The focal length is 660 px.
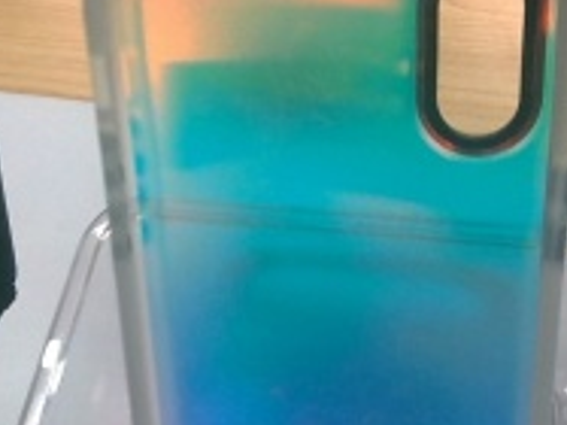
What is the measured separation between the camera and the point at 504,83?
0.229 metres

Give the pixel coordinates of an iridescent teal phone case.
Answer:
[338, 259]

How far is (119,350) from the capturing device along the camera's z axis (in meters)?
0.185

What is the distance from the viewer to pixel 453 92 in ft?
0.749

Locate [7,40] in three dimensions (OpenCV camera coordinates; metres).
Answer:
(-0.122, -0.076, 0.286)

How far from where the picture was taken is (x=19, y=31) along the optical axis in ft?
0.943

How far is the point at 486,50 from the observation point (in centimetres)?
23.9

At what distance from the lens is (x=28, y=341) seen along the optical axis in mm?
191

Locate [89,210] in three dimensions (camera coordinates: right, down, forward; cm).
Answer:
(-6.2, -0.1, 21.0)

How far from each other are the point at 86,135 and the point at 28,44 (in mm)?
86

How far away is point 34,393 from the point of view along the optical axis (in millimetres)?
183

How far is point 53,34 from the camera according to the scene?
0.282 meters
